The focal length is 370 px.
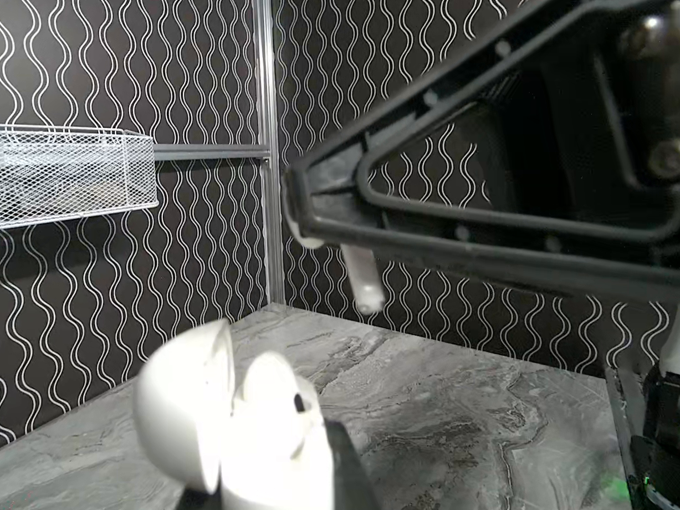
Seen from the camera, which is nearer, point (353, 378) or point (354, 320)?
point (353, 378)

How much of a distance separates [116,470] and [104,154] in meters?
0.404

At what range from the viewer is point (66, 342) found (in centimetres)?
58.3

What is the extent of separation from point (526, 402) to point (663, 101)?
0.655m

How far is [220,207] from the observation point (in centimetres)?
88.1

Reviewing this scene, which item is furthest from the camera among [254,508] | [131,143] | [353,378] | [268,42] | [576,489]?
[268,42]

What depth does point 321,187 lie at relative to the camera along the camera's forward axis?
7.4 cm

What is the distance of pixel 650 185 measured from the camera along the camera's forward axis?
0.076 m

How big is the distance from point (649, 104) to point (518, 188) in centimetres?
2.8

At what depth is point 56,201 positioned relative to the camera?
1.408ft

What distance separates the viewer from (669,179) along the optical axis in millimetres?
75

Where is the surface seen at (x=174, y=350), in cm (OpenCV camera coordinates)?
(-3.5, 1.8, 7.4)

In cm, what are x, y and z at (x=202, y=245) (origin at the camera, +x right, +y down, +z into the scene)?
(-33.1, -2.2, 83.6)

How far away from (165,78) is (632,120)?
82.3 cm

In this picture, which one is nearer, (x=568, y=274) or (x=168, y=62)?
(x=568, y=274)

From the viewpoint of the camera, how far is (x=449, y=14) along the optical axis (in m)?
0.726

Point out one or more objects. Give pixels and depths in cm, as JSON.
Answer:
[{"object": "charging case", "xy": [231, 427], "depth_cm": 7.2}]

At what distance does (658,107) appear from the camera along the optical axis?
0.076 meters
